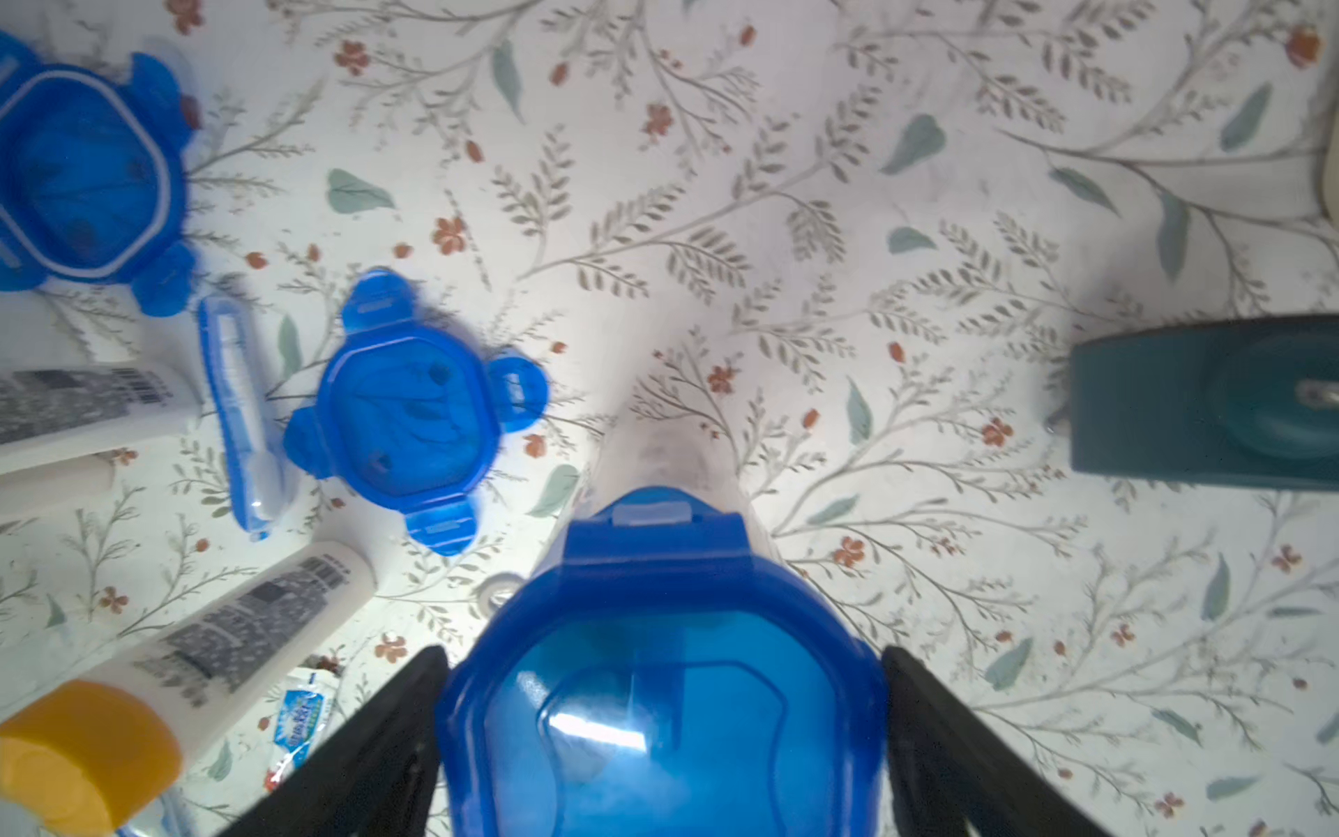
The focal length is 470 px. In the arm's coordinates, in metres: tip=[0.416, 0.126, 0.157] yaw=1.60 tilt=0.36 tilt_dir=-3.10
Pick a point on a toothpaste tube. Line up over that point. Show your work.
Toothpaste tube: pixel (309, 684)
Where the gripper would land: (667, 676)
Offset right in the picture ≈ -0.190 m
Offset up in the picture ≈ -0.102 m
Picture right, in the arm's axes = (cos(yaw), sin(yaw)) = (cos(1.60), sin(1.60)) = (-0.029, 1.000)
Picture up, in the arm's axes = (-sin(yaw), cos(yaw)) = (-1.000, -0.029)
Move = offset right · picture right + offset up · picture up = -0.190 · (-0.029, 1.000) + (-0.102) · (-1.000, -0.029) = (0.108, -0.187) m
Target = tip + move = (0.416, 0.126) + (0.108, -0.187) = (0.524, -0.061) m
Length of the move = √(0.108² + (-0.187)²) = 0.216 m
Lined up to begin with (within 0.02 m)? 0.216 ≥ 0.02, so no
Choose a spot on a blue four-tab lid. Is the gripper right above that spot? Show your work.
Blue four-tab lid: pixel (406, 423)
Where the gripper would land: (667, 676)
Offset right in the picture ≈ -0.129 m
Offset up in the picture ≈ 0.030 m
Picture right, in the arm's axes = (cos(yaw), sin(yaw)) = (cos(1.60), sin(1.60)) = (-0.029, 1.000)
Picture up, in the arm's axes = (-sin(yaw), cos(yaw)) = (-1.000, -0.029)
Move = offset right · picture right + offset up · picture up = -0.129 · (-0.029, 1.000) + 0.030 · (-1.000, -0.029) = (-0.026, -0.130) m
Target = tip + move = (0.416, 0.126) + (-0.026, -0.130) = (0.390, -0.004) m
Length of the move = √((-0.026)² + (-0.130)²) = 0.133 m
Lined up (within 0.02 m)? 0.133 ≥ 0.02, so no
